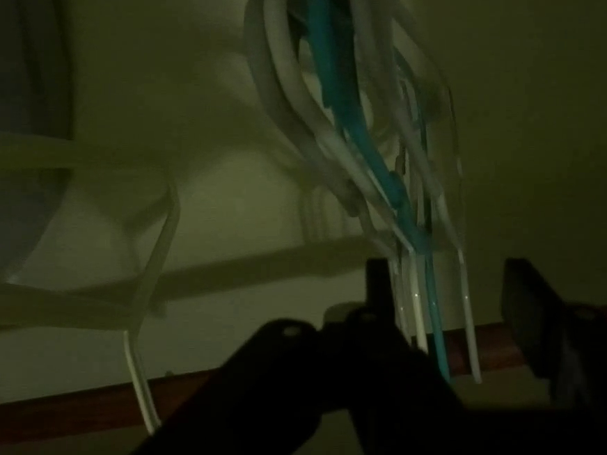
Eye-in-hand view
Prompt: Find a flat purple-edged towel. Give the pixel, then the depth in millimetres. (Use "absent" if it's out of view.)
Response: absent

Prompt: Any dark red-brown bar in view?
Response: yes

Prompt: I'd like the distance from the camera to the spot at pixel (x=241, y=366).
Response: 108 millimetres

